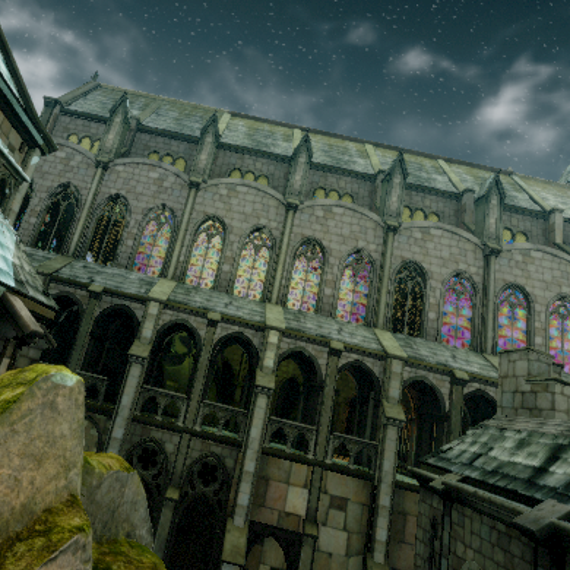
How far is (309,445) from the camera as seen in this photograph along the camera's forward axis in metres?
22.7

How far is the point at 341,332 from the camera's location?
2542 cm

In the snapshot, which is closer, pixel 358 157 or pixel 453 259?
pixel 453 259

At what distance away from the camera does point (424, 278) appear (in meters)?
29.0

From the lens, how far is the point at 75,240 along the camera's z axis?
25.5 meters

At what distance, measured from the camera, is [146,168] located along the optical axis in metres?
27.5

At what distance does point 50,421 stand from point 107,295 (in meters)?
18.0

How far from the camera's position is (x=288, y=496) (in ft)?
72.5

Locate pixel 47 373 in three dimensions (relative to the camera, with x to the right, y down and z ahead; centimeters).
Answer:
(-319, 117, 606)

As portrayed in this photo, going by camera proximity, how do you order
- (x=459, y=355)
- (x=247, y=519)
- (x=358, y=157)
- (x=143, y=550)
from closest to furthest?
(x=143, y=550)
(x=247, y=519)
(x=459, y=355)
(x=358, y=157)

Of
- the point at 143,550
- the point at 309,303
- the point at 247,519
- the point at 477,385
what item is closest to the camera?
the point at 143,550

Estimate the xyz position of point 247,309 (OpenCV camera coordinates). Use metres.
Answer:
(-2.09, 1.14, 25.00)

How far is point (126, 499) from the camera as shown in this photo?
7528 mm

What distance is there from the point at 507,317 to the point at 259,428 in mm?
25371

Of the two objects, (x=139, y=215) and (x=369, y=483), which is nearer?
(x=369, y=483)

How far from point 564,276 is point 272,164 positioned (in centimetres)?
1903

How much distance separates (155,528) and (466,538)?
14.2m

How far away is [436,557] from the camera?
13103mm

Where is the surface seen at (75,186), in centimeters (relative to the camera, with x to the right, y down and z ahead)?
(-1278, -603, 2649)

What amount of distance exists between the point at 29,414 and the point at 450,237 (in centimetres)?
2766

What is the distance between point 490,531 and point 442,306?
736 inches

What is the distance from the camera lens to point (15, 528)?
16.8 ft

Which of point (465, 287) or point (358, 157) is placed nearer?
point (465, 287)
